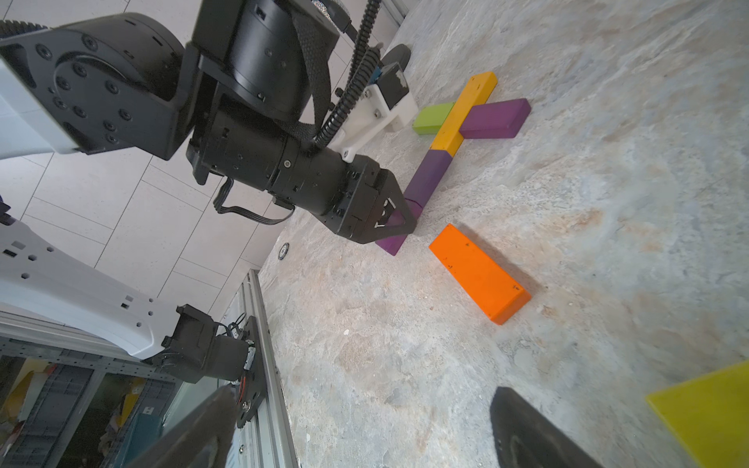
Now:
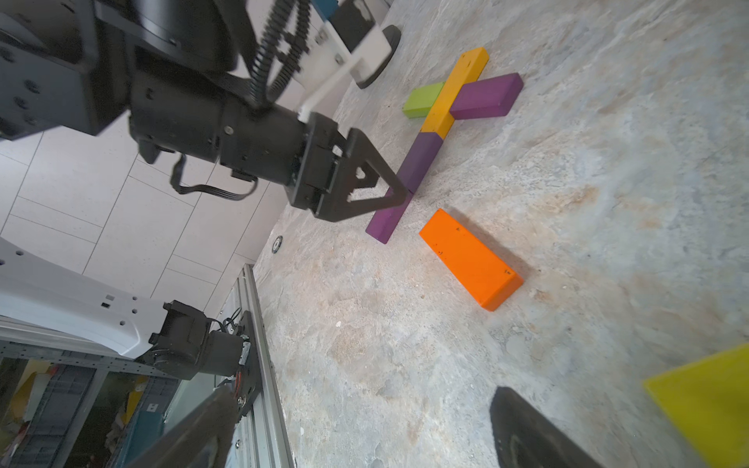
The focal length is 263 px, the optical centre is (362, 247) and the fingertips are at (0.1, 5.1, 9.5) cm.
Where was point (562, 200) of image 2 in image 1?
[568, 221]
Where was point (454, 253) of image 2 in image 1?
[464, 267]
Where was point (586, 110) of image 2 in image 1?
[591, 137]
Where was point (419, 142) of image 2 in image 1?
[429, 159]
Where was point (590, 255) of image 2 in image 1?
[595, 274]
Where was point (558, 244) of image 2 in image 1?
[564, 262]
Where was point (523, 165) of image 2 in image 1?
[531, 185]
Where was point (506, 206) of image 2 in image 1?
[514, 224]
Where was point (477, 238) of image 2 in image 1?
[486, 254]
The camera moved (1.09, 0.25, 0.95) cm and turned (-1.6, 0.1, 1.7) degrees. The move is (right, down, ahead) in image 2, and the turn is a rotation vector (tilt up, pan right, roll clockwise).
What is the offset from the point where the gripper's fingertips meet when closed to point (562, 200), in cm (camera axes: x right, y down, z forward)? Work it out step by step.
Same point in image 1: (568, 221)
Lens distortion: small
With the camera's turn undone = (568, 221) rotated by (1.6, -0.1, -1.7) degrees = (567, 207)
Disparity in y = 207 - 200 = 7 px, too small to triangulate
Estimated depth ~ 17.2 cm
Right of the camera ~ 13.1 cm
Down from the camera ~ -2.9 cm
Offset = (right, down, depth) - fingertips = (13.1, -2.9, 17.2) - (0.1, 5.1, 9.5) = (13.0, -8.0, 7.7) cm
If I closed now, would that point be between the fingertips? no
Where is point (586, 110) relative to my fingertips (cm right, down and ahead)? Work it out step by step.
Same point in image 1: (591, 137)
Lens distortion: small, but non-square pixels can throw off triangulation
Estimated depth ~ 18.2 cm
Right of the camera ~ 15.6 cm
Down from the camera ~ -8.9 cm
Offset = (right, down, depth) - fingertips = (15.6, -8.9, 18.2) - (0.1, 5.1, 9.5) = (15.5, -14.0, 8.7) cm
If I closed now, would that point be between the fingertips? no
